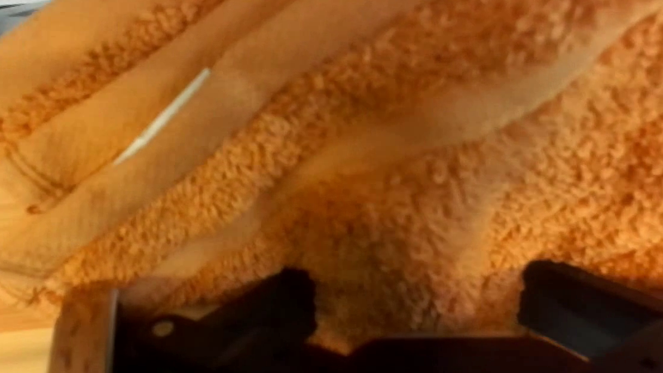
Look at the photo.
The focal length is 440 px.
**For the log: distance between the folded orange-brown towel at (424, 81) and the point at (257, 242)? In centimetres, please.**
around 5.9 cm

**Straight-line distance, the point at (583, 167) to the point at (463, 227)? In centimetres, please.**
around 3.1 cm

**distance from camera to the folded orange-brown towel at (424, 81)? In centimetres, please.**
around 10.1 cm

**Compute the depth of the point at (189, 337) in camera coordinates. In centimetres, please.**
around 9.3 cm

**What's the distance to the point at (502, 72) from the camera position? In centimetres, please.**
around 9.7 cm

